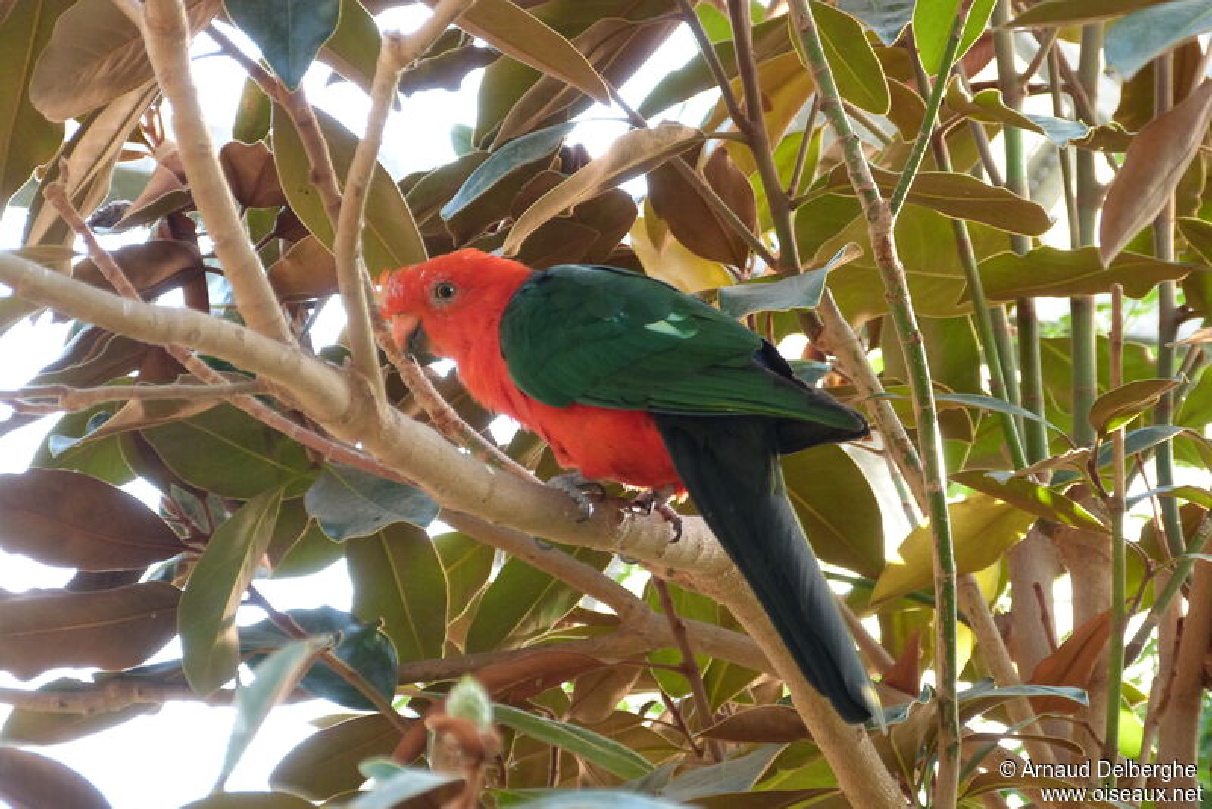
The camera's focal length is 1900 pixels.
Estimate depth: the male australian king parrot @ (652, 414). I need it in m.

1.211 meters.

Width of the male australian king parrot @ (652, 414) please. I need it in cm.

13.2 centimeters.

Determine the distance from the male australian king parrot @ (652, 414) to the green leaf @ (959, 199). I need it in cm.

23.7 centimeters.

